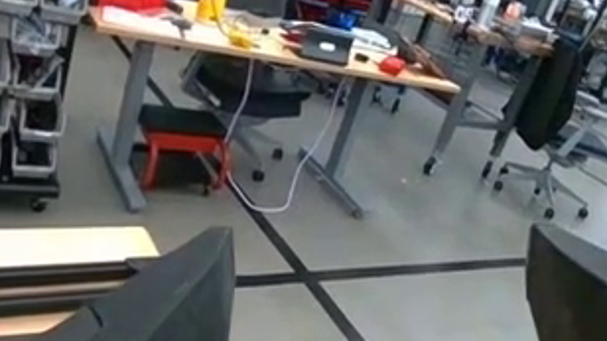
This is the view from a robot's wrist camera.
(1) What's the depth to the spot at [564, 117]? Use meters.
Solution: The spot at [564, 117] sits about 4.182 m away.
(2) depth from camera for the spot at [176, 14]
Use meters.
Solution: 2.708 m or so.
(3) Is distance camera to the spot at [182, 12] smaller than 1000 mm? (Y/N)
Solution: N
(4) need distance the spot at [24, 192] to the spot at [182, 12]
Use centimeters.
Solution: That's roughly 97.7 cm.
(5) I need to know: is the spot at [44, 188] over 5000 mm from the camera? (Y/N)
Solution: N
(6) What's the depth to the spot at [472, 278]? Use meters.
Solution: Somewhere near 3.217 m.
